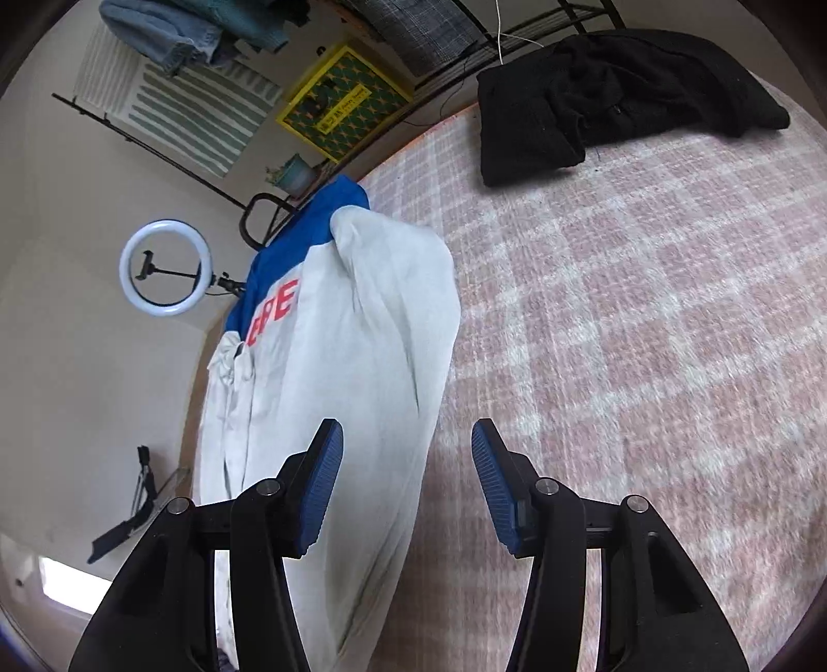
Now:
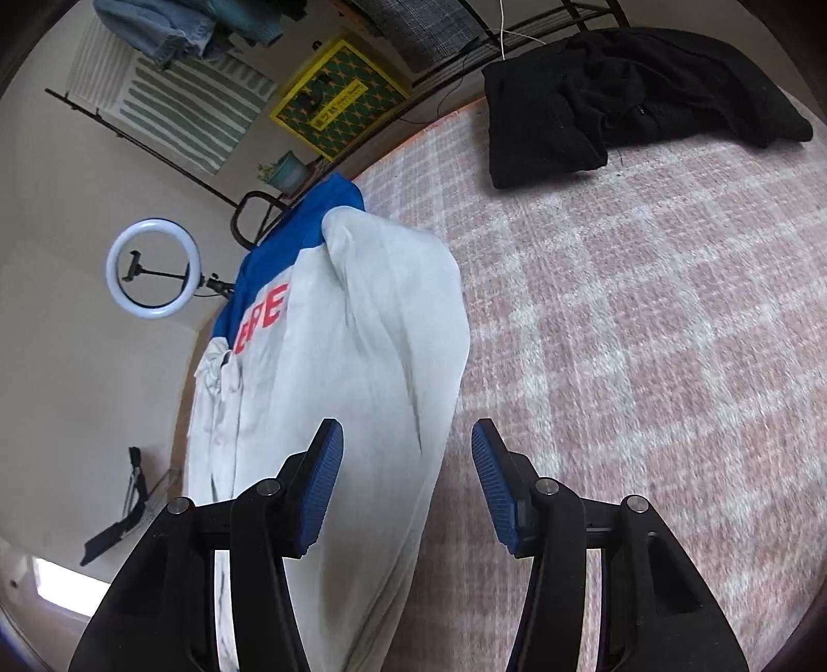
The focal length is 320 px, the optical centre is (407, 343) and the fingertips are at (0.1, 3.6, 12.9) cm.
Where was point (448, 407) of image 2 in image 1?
[442, 376]
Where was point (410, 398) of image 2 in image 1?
[409, 369]
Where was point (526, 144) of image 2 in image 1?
[513, 145]
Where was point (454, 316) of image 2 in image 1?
[448, 299]
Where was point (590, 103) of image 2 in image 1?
[570, 105]
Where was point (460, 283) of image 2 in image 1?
[453, 271]
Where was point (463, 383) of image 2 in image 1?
[455, 356]
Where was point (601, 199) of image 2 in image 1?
[580, 192]
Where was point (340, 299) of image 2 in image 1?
[348, 289]
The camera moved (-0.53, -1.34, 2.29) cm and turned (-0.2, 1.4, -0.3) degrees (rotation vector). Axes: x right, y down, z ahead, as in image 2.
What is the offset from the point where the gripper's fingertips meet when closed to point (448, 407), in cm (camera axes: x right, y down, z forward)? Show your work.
In image 1: (442, 376)
Lens distortion: small
Corrected for the turn = (442, 376) rotated by (0.2, -1.4, 0.3) degrees = (434, 375)
Shift in y = 375 - 407 = -32 px
Pixels from centre = 375 - 343 = 32 px
Depth = (focal length * move down - pixels from centre * move ahead) / shift = (320 * (-1.34) - 32 * 2.29) / (-32) = (-428.8 - 73.28) / (-32) = -502.08 / (-32) = 15.7 cm
Right of the camera = (x - centre x) * depth / focal length = (448 - 407) * 15.7 / 320 = 2.0 cm
Down from the camera = (y - centre y) * depth / focal length = (407 - 343) * 15.7 / 320 = 3.1 cm
Offset = (right, down, depth) - fingertips = (2.0, 3.1, 15.7) - (0.1, 3.6, 12.9) = (1.9, -0.5, 2.8) cm
Between the fingers? no
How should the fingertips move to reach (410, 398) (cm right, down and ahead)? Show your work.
In image 1: (409, 369)
Lens distortion: small
Corrected for the turn = (409, 369) rotated by (0.2, -1.4, 0.3) degrees = (401, 368)
Shift in y = 368 - 398 = -30 px
Pixels from centre = 368 - 343 = 25 px
Depth = (focal length * move down - pixels from centre * move ahead) / shift = (320 * (-1.34) - 25 * 2.29) / (-30) = (-428.8 - 57.25) / (-30) = -486.05 / (-30) = 16.2 cm
Right of the camera = (x - centre x) * depth / focal length = (410 - 407) * 16.2 / 320 = 0.2 cm
Down from the camera = (y - centre y) * depth / focal length = (398 - 343) * 16.2 / 320 = 2.8 cm
Offset = (right, down, depth) - fingertips = (0.2, 2.8, 16.2) - (0.1, 3.6, 12.9) = (0.1, -0.8, 3.3) cm
Between the fingers? no
